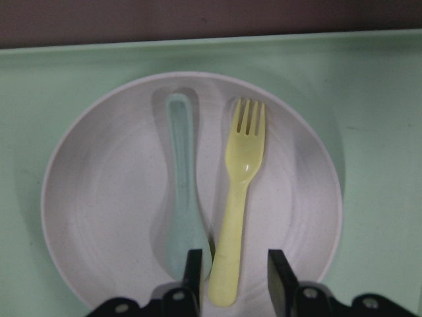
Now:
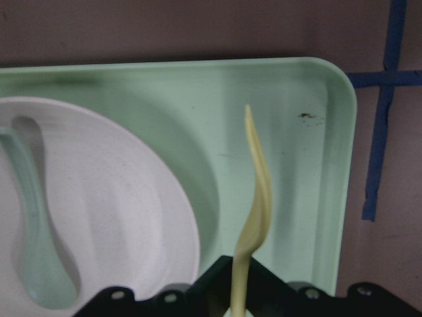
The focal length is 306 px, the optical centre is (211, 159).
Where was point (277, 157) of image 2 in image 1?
[404, 129]
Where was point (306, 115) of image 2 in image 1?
out of view
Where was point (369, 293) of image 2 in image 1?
on the gripper
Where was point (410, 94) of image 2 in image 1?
out of view
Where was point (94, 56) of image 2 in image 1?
[235, 31]
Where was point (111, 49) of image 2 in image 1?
[253, 24]
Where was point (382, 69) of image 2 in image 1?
out of view
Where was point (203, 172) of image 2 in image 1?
[330, 146]
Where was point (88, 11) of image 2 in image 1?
out of view
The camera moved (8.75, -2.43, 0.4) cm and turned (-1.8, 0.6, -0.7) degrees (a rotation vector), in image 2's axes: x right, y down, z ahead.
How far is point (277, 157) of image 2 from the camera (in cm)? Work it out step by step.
Same point in image 1: (404, 129)
Lens distortion: small
Without the rotation = (404, 129) rotated by (1.8, -0.6, 0.7) degrees = (401, 122)
Disparity in x = 401 - 277 = 124 px
Pixels from centre = 401 - 211 = 190 px
Depth = (focal length × move right - pixels from centre × move ahead) / disparity = (306 × 8.75 - 190 × 0.4) / 124 = (2677.5 - 76) / 124 = 2601.5 / 124 = 21.0 cm
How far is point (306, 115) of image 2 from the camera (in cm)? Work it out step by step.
Same point in image 1: out of view, so can't triangulate
Estimated depth ≈ 20.3 cm
